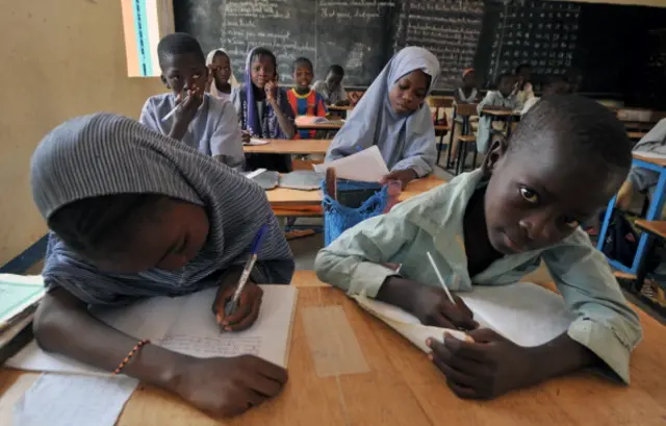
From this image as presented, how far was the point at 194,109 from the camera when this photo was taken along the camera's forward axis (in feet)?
6.61

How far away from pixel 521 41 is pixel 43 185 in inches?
261

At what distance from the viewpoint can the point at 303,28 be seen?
217 inches

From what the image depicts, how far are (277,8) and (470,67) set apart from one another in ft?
9.12

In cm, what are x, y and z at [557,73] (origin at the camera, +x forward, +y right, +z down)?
(614, 326, -203)

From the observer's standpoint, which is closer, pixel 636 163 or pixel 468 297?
pixel 468 297

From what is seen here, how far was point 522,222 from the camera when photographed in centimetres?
69

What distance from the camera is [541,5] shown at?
580 centimetres

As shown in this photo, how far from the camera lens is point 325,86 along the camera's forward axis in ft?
17.6

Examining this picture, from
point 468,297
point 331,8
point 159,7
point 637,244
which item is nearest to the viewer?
point 468,297

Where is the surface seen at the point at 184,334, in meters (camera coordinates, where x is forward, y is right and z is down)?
(0.66, -0.23, 0.19)

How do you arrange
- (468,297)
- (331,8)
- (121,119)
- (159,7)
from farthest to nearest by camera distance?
(331,8)
(159,7)
(468,297)
(121,119)

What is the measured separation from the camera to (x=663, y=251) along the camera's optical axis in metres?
2.80

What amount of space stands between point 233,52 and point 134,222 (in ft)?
18.1

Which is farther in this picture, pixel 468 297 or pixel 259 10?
pixel 259 10

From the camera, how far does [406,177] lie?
1.85 meters

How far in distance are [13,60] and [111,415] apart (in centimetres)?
203

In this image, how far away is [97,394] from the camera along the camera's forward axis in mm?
541

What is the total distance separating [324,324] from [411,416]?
226mm

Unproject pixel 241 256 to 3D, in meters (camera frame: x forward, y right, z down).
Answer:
(0.84, -0.18, 0.09)

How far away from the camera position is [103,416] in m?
0.50

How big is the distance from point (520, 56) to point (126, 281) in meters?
6.51
